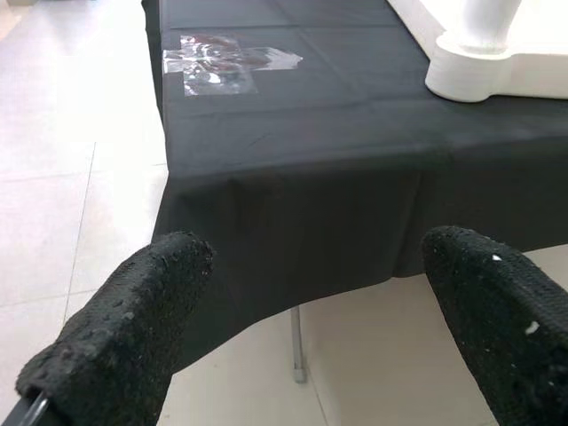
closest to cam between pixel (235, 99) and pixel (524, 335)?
pixel (524, 335)

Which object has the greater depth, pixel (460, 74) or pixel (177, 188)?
pixel (460, 74)

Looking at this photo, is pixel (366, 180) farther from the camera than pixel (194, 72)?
no

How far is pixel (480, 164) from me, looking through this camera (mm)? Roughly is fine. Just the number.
282

